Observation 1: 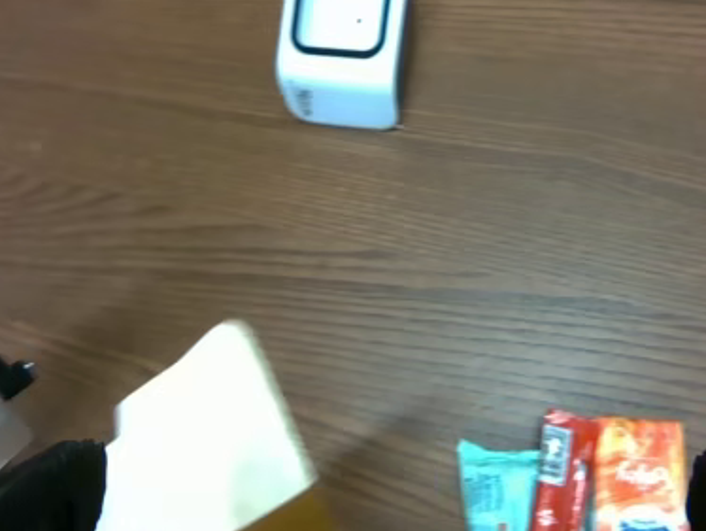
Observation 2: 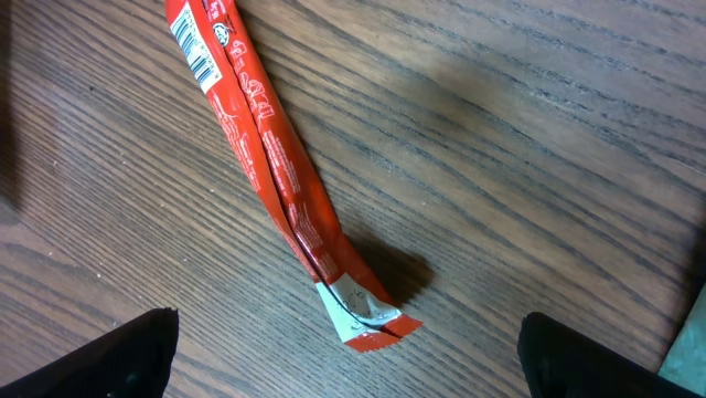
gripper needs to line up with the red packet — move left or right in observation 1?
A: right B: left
A
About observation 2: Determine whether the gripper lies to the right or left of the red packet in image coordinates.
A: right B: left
A
